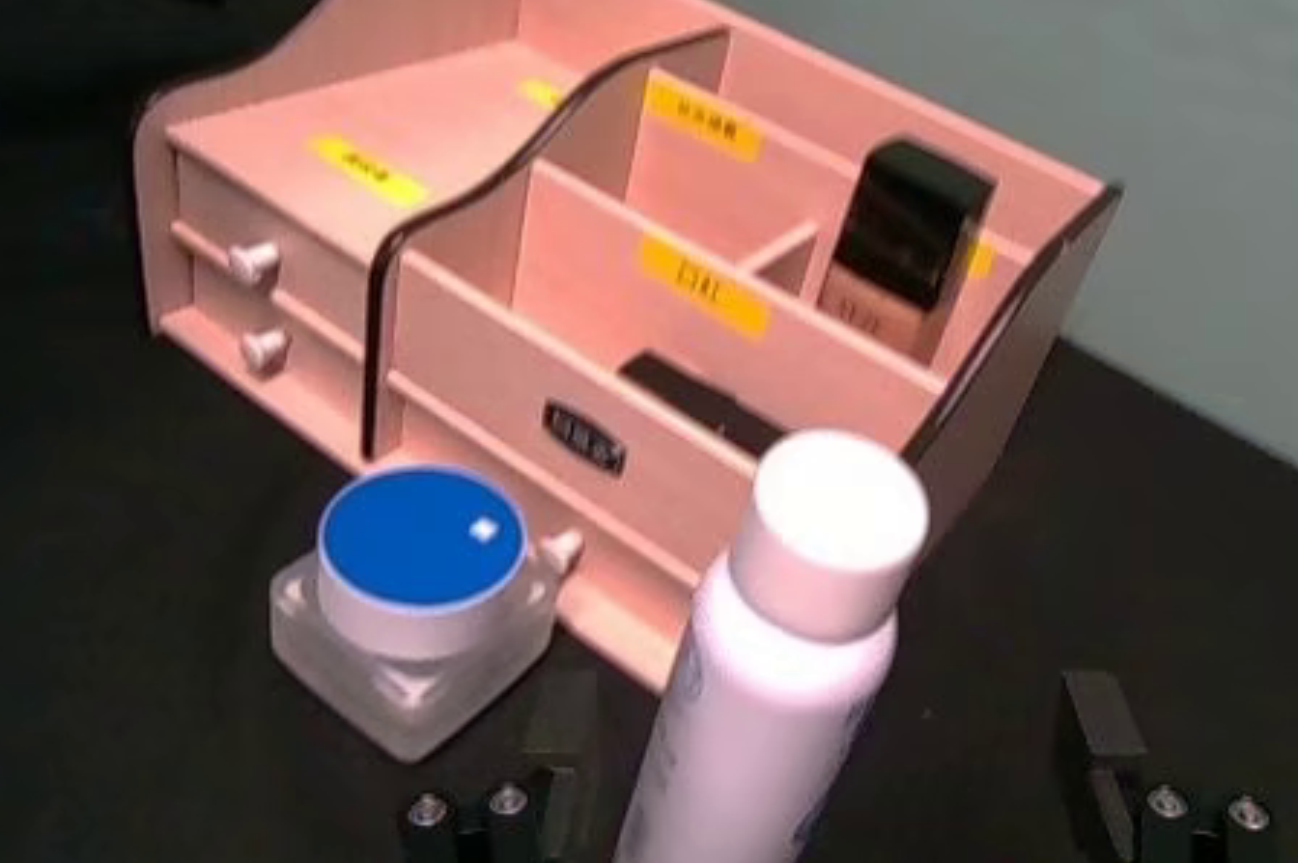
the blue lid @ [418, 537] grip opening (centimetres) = 5
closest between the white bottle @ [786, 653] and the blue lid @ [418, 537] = white bottle
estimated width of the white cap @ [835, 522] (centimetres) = 3
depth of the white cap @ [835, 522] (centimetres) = 21
